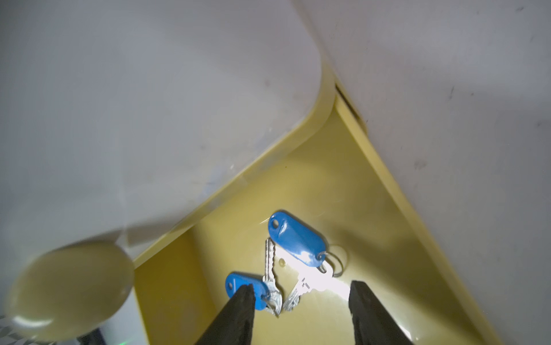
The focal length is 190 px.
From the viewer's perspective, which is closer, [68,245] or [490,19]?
[68,245]

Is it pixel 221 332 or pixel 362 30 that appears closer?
pixel 221 332

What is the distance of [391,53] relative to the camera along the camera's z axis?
11.2 centimetres

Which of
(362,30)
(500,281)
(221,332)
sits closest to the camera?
(221,332)

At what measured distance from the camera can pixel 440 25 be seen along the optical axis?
101 millimetres

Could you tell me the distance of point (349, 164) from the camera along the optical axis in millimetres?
123

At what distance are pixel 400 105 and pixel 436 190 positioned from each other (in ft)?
0.15

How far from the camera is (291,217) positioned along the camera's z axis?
0.466 ft

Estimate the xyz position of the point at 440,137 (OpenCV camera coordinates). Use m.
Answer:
(0.083, -0.019, 0.100)

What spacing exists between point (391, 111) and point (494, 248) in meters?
0.08

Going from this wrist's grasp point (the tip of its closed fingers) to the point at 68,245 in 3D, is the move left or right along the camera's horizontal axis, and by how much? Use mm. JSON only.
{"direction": "left", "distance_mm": 74}

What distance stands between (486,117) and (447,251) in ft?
0.21

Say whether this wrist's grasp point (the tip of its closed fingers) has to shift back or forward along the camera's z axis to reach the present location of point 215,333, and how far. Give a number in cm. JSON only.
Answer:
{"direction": "back", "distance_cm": 3.4}

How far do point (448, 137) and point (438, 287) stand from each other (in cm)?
7.3

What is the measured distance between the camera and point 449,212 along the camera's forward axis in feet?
0.32

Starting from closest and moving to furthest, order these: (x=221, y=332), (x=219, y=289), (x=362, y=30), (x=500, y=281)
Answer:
(x=221, y=332), (x=500, y=281), (x=362, y=30), (x=219, y=289)

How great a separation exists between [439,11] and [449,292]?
0.14 meters

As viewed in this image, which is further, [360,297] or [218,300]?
[218,300]

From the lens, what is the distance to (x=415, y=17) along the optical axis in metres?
0.11

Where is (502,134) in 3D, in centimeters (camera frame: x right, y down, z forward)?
(10.2, -1.8, 8.9)

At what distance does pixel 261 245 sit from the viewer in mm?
158

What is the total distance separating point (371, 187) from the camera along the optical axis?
0.12 meters

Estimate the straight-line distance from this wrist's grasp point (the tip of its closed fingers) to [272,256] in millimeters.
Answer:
59

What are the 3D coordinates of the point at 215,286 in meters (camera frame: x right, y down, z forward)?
(-0.062, 0.097, 0.183)

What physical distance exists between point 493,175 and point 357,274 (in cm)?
8.3

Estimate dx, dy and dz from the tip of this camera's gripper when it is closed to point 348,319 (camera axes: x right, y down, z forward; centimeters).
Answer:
(3.8, 3.4, 2.8)

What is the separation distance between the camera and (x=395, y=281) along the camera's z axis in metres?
0.11
